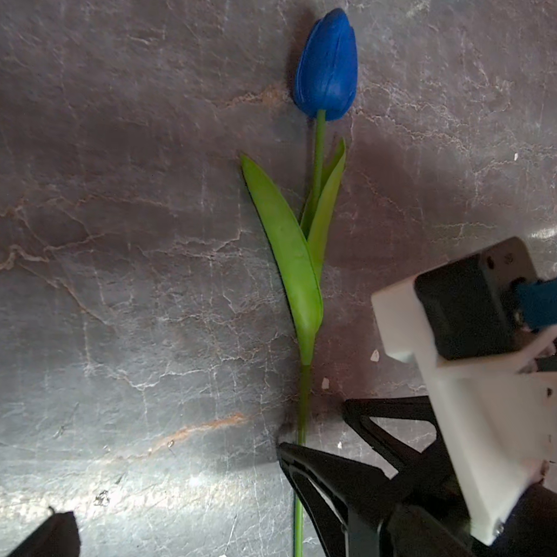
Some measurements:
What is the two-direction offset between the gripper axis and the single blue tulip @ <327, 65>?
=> 4.8 centimetres right, 11.4 centimetres up
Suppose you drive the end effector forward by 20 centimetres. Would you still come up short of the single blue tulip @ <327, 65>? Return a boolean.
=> False
